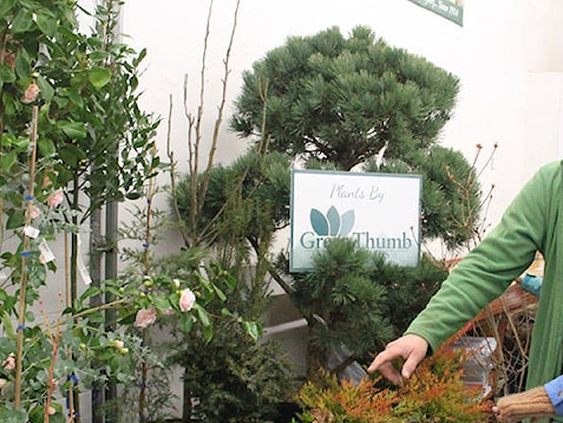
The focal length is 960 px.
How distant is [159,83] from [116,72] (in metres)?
0.97

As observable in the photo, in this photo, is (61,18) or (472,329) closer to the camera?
(61,18)

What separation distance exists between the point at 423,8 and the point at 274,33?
1881 mm

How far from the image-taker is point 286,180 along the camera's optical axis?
12.5 feet

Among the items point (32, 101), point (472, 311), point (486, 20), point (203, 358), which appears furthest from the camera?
point (486, 20)

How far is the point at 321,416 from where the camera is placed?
358cm

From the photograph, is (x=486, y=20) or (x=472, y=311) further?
(x=486, y=20)

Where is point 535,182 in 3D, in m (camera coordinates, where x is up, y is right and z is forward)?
(0.08, 0.66, 2.44)

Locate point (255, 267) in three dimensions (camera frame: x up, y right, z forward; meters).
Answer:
(-0.23, -0.10, 3.87)

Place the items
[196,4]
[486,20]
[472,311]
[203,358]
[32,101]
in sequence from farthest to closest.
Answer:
[486,20], [196,4], [203,358], [32,101], [472,311]

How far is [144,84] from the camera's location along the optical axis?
13.2 ft

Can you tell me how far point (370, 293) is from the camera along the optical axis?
3.63 meters

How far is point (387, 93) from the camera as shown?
13.0 ft

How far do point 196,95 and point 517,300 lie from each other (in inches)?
69.5

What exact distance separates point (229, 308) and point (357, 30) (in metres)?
1.39

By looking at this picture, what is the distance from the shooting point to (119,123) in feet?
10.3

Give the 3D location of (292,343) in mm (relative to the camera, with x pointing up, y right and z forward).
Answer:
(-659, 53, 4787)

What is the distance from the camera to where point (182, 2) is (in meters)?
4.23

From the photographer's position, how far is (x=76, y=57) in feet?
9.64

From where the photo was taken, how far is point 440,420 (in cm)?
376

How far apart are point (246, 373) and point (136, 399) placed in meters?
0.42

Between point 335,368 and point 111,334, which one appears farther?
point 335,368

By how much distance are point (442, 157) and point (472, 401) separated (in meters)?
1.05
